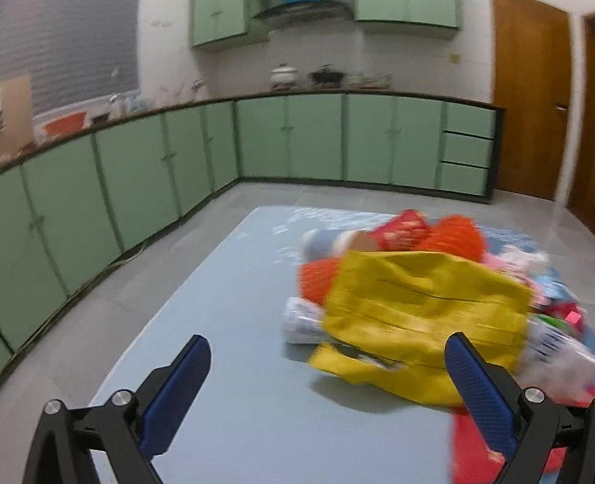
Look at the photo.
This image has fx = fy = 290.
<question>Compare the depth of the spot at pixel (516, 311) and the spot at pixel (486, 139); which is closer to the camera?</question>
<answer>The spot at pixel (516, 311).</answer>
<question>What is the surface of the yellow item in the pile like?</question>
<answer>It is wrinkled and creased.</answer>
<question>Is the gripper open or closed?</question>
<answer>Open</answer>
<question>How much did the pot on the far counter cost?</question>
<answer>Can't tell from the photo</answer>
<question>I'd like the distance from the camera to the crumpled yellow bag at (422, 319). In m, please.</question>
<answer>Around 0.22 meters.</answer>
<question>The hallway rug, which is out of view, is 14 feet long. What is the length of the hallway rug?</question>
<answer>14 feet</answer>
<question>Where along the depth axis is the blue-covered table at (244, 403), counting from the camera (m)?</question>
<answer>Around 0.22 meters.</answer>
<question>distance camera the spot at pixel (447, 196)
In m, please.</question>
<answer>Around 1.96 meters.</answer>
